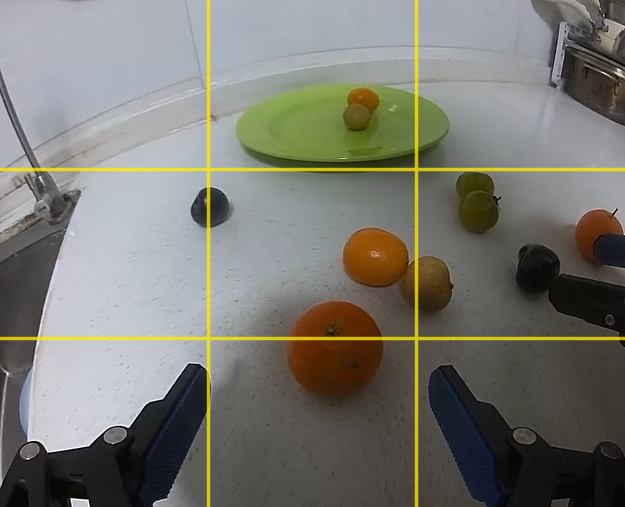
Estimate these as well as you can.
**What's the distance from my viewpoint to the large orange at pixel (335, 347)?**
4.8 in

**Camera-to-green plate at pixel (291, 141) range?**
12.3 in

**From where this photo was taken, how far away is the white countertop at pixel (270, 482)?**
4.4 in

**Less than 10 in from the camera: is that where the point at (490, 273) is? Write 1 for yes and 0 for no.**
1

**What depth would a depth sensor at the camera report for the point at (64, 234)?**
10.8 in

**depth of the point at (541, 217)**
8.6 in

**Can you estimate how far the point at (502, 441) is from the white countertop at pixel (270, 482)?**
3.7 in

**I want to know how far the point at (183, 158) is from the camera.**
13.0 in

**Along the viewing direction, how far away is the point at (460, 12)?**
16.3 in

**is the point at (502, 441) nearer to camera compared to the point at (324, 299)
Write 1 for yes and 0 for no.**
1

